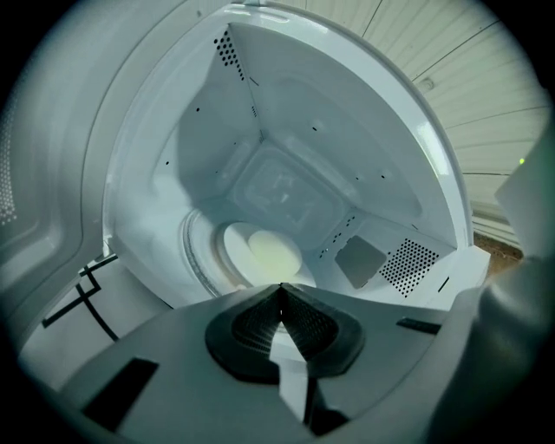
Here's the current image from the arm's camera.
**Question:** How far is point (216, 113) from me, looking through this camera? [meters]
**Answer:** 0.11 m.

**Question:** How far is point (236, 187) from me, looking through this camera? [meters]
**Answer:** 0.30 m.

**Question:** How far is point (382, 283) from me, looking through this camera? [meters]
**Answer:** 0.14 m.

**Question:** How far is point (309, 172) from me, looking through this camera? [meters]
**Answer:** 0.29 m.

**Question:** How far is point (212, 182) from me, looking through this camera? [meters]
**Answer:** 0.23 m.

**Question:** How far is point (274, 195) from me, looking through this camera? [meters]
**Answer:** 0.30 m.

